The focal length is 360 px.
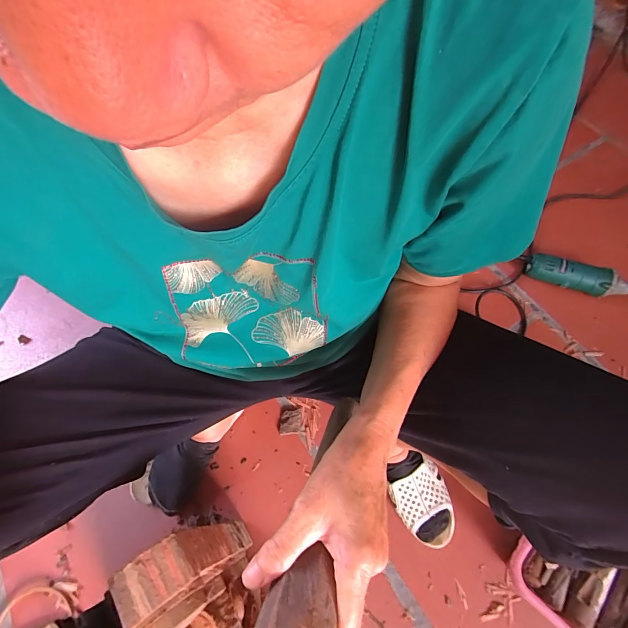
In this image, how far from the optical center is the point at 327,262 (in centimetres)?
25.1

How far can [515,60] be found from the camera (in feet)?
0.526

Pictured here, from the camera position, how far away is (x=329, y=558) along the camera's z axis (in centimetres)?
22.6

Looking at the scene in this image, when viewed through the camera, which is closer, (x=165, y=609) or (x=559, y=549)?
(x=559, y=549)

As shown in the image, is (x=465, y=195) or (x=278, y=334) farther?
(x=278, y=334)

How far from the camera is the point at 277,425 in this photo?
62.7 cm

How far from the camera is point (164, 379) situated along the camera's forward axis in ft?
1.353

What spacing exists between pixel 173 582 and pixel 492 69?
0.404 metres

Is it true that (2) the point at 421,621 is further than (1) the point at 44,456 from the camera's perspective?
Yes

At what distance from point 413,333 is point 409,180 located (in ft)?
0.537

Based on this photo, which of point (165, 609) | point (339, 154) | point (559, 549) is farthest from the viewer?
point (165, 609)

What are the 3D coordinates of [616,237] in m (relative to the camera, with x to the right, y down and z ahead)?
(0.644, -0.160, 0.769)

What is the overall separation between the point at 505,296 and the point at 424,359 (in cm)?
48.2

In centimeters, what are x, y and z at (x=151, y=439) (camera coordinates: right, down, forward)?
(-17.3, 13.5, 37.6)

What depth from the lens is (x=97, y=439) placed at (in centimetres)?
34.3

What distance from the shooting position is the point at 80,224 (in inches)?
8.92

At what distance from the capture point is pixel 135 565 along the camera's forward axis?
295 millimetres

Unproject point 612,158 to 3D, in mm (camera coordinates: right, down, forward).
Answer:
(701, -362, 859)

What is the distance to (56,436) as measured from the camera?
12.62 inches

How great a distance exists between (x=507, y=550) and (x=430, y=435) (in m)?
0.353

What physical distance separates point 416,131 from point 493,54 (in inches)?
1.61

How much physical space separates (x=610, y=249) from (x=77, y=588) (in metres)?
1.156

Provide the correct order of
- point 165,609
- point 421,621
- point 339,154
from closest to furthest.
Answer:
1. point 339,154
2. point 165,609
3. point 421,621
